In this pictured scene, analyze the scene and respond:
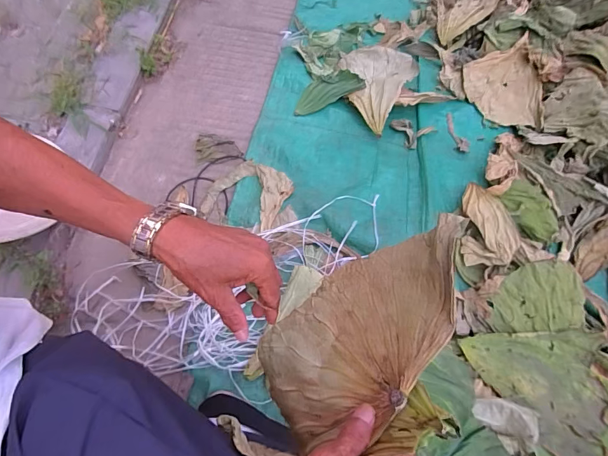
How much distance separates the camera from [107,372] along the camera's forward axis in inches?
12.83

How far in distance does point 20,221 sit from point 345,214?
0.610 metres

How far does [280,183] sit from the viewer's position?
0.839m

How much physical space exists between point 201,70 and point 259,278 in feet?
2.854

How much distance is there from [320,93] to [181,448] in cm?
86.6

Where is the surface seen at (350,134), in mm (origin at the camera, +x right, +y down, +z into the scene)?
(117, -236, 945)

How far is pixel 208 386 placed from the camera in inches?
26.79

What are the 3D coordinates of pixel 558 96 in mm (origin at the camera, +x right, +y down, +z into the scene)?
(646, -334, 952)

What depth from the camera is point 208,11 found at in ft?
3.634

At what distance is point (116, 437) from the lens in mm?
299

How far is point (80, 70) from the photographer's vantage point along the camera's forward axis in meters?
0.939

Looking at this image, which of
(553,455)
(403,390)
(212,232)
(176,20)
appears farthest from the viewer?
(176,20)

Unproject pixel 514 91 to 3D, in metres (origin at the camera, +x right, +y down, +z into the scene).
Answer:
(0.553, -0.357, 0.984)

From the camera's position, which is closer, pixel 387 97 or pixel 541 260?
pixel 541 260

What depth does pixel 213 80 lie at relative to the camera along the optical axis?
39.35 inches

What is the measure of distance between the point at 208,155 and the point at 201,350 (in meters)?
0.439

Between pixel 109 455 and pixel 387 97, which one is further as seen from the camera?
pixel 387 97

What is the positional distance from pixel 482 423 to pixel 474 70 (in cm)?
82.9

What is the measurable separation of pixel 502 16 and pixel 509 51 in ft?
0.463

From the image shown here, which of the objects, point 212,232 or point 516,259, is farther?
point 516,259

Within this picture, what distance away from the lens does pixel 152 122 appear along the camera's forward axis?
92.4cm

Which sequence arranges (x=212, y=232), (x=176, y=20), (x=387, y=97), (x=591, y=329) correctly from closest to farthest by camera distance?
(x=212, y=232) → (x=591, y=329) → (x=387, y=97) → (x=176, y=20)

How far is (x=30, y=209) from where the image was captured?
31.3 centimetres
